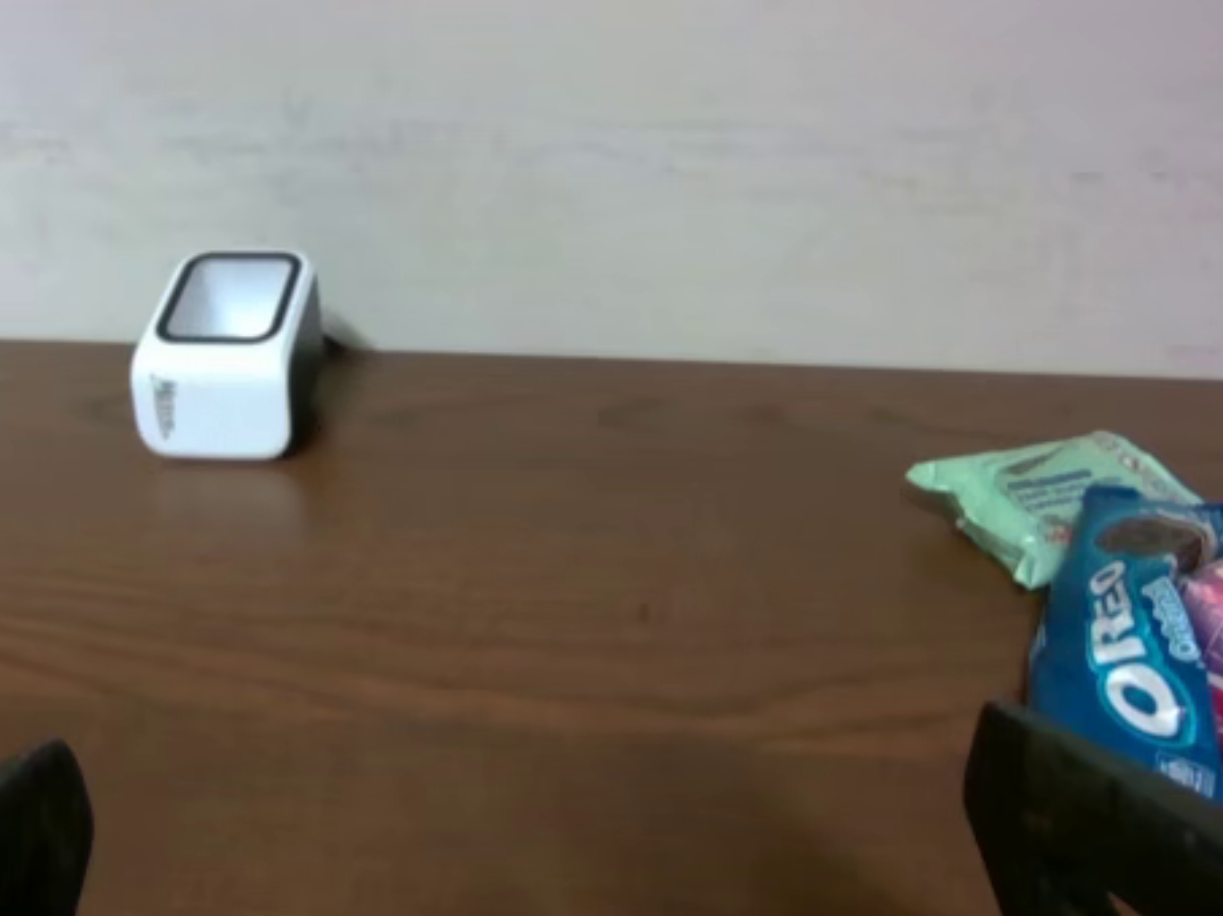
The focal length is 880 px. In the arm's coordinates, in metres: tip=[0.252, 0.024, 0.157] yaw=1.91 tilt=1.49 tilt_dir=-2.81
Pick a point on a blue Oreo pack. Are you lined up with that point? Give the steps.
Blue Oreo pack: at (1119, 688)
Going straight down, the gripper lands: below the image
Error right in the image ≈ 0.210 m
Error up in the image ≈ 0.160 m
Image right, in the arm's axes = (cos(yaw), sin(yaw)) = (cos(1.91), sin(1.91)) = (-0.333, 0.943)
Image up, in the arm's axes = (-sin(yaw), cos(yaw)) = (-0.943, -0.333)
Move = error right * image right + error up * image up = 0.210 * (-0.333, 0.943) + 0.160 * (-0.943, -0.333) = (-0.221, 0.145) m
Goal = tip + move = (0.252, 0.024) + (-0.221, 0.145) = (0.031, 0.169) m
Length of the move = sqrt((-0.221)^2 + 0.145^2) = 0.264 m
Lined up (within 0.02 m)? 0.264 >= 0.02, so no
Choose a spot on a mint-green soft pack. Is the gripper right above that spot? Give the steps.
Mint-green soft pack: at (1011, 488)
Going straight down, the gripper lands: below the image
Error right in the image ≈ 0.237 m
Error up in the image ≈ 0.290 m
Image right, in the arm's axes = (cos(yaw), sin(yaw)) = (cos(1.91), sin(1.91)) = (-0.333, 0.943)
Image up, in the arm's axes = (-sin(yaw), cos(yaw)) = (-0.943, -0.333)
Move = error right * image right + error up * image up = 0.237 * (-0.333, 0.943) + 0.290 * (-0.943, -0.333) = (-0.352, 0.127) m
Goal = tip + move = (0.252, 0.024) + (-0.352, 0.127) = (-0.100, 0.151) m
Length of the move = sqrt((-0.352)^2 + 0.127^2) = 0.374 m
Lined up (within 0.02 m)? 0.374 >= 0.02, so no
